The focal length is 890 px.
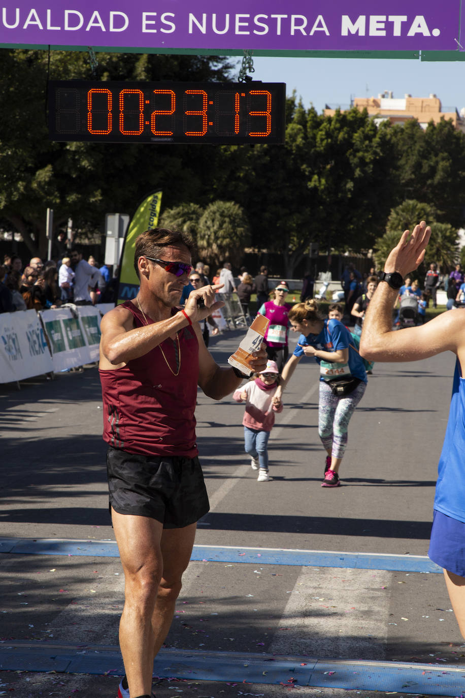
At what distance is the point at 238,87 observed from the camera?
24.8 ft

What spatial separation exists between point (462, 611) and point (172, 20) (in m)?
5.01

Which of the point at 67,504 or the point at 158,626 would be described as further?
the point at 67,504

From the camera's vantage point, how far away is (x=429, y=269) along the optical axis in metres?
44.5

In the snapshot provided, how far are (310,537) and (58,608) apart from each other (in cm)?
228

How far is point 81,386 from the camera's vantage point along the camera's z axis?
15.3 meters

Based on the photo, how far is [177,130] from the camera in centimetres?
759

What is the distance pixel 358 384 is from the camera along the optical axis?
865cm

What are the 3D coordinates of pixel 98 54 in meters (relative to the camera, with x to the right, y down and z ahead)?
(-4.44, -9.77, 29.52)

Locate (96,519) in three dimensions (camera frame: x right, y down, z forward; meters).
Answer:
(-1.06, 1.34, 6.97)

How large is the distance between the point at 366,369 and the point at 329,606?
4.12 m

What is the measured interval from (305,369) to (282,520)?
12.9 meters

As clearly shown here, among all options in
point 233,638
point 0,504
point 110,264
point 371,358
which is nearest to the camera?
point 371,358

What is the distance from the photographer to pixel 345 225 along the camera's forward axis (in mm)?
60906

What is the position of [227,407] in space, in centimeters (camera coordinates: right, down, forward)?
(-7, 91, 1382)

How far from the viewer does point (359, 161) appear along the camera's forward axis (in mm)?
59188

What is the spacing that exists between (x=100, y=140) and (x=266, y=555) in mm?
3857

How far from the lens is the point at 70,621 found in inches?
187

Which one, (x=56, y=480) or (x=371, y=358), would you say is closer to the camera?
(x=371, y=358)

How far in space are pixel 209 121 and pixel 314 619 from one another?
14.3 feet

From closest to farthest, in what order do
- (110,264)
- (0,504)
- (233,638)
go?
(233,638) → (0,504) → (110,264)

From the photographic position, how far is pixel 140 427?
11.8 feet

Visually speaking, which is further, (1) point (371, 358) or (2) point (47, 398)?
(2) point (47, 398)
